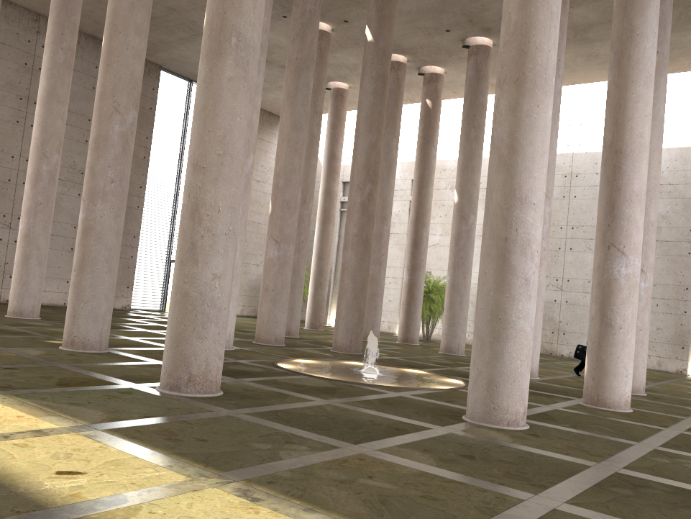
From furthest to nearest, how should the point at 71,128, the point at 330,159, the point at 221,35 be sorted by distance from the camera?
the point at 330,159 → the point at 71,128 → the point at 221,35

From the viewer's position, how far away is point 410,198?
30223mm

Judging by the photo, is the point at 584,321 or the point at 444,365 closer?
the point at 444,365

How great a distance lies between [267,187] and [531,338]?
25.6 m

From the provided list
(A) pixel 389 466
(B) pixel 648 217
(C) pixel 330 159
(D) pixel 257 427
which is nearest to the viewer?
(A) pixel 389 466

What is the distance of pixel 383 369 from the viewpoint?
13.9 m

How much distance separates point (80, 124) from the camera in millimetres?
24505

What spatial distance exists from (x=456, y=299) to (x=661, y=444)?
40.7ft

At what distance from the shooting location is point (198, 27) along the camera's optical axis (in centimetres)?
2277

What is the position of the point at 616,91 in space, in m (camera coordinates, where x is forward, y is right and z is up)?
(11.65, 4.96, 3.07)

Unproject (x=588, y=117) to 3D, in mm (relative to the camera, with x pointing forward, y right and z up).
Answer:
(25598, 9768, 5694)

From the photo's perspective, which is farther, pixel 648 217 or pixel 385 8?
pixel 385 8

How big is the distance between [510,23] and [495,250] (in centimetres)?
317

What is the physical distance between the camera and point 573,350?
81.9 feet

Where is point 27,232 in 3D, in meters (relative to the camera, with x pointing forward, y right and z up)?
(17.23, -8.60, 0.74)

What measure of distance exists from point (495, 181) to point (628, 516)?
188 inches

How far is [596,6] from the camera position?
18.2 m

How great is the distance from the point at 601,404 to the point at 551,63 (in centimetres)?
604

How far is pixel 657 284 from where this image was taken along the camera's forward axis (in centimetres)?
2343

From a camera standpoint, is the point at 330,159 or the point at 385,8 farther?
the point at 330,159

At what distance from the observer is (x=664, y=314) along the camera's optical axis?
23.2 meters

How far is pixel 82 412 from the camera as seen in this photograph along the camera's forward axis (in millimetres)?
6634

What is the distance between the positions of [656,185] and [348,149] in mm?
19958
